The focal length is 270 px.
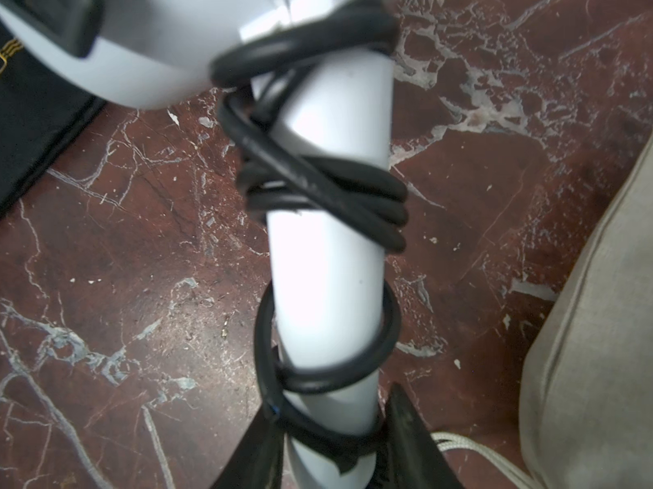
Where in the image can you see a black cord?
[322,191]

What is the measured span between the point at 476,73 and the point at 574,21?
0.260 ft

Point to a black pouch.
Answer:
(0, 139)

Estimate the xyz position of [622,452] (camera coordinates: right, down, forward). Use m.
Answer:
(0.113, 0.074, 0.103)

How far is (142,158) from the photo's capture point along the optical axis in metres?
0.219

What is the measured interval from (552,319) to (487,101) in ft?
0.465

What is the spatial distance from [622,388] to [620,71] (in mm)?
201

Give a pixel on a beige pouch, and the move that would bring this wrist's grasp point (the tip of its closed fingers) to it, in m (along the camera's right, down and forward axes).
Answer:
[649, 296], offset (0.143, -0.027, 0.025)

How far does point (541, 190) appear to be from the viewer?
0.181 meters

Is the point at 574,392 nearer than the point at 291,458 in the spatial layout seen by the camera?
No

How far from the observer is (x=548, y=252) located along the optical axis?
6.91 inches

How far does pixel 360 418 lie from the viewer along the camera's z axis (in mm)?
72

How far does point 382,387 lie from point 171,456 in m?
0.147

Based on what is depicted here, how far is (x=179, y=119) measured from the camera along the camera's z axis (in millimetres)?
219

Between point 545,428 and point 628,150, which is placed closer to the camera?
point 545,428

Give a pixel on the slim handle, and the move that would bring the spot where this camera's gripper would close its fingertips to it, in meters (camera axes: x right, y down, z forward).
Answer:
(330, 253), offset (-0.003, -0.048, -0.039)

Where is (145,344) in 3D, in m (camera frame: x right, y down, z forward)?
(-0.128, 0.066, 0.199)

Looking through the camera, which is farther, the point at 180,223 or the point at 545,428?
the point at 180,223

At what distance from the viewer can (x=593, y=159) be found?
0.588 feet

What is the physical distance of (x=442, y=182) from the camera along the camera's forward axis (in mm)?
189

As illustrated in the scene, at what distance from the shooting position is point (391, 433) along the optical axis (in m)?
0.070
